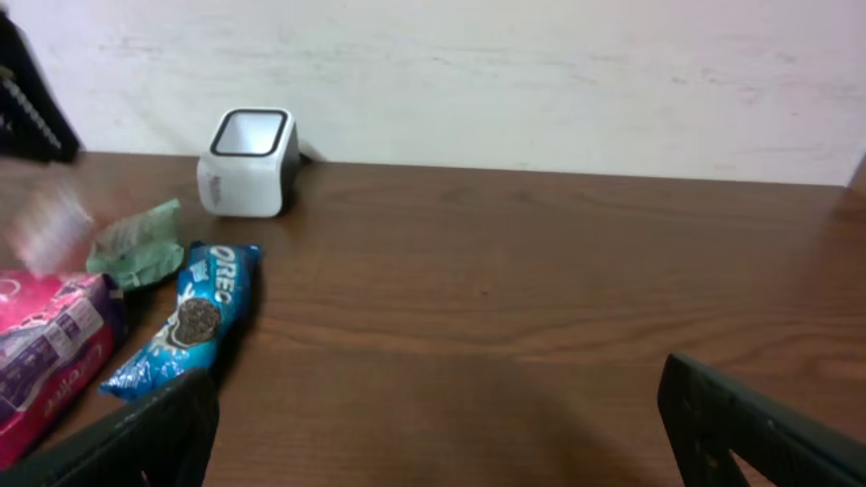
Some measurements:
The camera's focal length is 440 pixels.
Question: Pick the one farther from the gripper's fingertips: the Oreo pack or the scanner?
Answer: scanner

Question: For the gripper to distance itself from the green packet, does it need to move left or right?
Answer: right

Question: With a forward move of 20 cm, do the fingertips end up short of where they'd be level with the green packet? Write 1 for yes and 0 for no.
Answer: 1

